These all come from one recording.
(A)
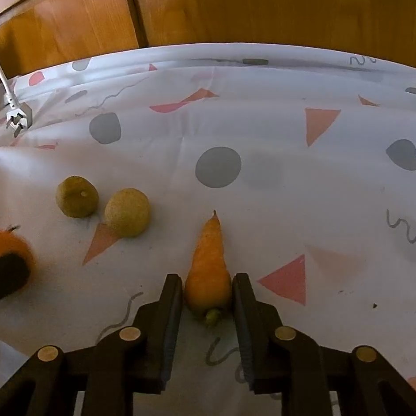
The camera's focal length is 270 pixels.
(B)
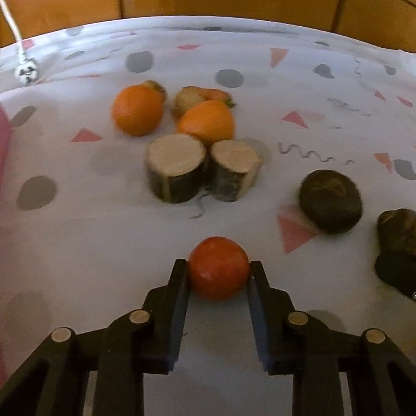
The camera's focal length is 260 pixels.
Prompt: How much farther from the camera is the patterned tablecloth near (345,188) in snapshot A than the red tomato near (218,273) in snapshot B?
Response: 0.042 metres

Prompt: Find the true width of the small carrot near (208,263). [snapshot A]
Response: Approx. 0.017 metres

